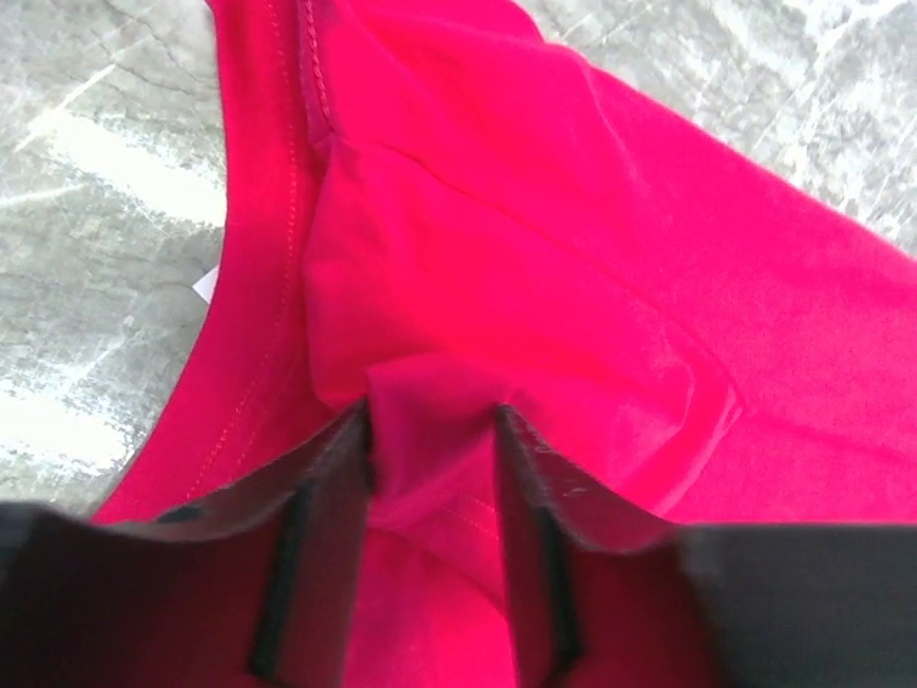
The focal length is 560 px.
Q1. Which side of the fingers is the fabric at (473,228) on, and how far over? Report lengths in m.
A1. 0.010 m to the right

